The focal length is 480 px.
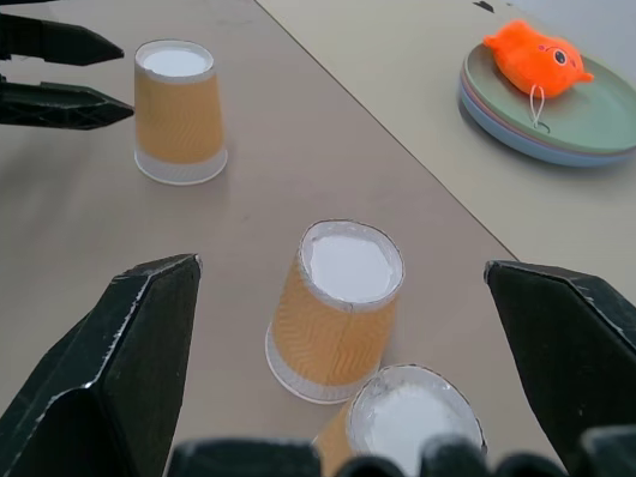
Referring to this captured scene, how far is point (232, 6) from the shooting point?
0.598 meters

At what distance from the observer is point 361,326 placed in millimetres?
221

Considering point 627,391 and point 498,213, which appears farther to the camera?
point 498,213

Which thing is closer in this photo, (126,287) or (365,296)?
(126,287)

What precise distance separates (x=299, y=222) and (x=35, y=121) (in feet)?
0.597

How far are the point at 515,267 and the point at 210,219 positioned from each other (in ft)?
0.901

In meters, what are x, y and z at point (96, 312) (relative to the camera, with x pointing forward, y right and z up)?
(0.067, -0.032, -0.010)

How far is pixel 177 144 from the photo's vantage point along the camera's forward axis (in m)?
0.342

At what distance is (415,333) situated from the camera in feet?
0.979

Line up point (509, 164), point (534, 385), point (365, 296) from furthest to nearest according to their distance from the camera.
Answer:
point (509, 164) > point (365, 296) > point (534, 385)

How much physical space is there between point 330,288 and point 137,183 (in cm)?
20.7

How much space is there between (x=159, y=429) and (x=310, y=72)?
19.31 inches

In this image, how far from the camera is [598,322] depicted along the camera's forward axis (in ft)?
0.223

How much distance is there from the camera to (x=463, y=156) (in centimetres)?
44.7

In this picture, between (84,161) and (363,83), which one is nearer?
(84,161)

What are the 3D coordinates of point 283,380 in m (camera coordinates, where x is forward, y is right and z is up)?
(0.263, -0.019, -0.079)

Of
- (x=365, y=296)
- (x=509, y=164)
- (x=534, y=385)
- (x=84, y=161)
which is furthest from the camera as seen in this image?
(x=509, y=164)

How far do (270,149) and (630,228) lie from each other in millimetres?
318

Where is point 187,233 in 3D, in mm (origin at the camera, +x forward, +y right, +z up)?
(327, -90, 4)

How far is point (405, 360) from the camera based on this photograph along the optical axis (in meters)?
0.283

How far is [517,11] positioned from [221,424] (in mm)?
759

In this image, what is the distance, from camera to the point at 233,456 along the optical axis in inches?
1.86

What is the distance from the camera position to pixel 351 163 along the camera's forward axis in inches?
16.31
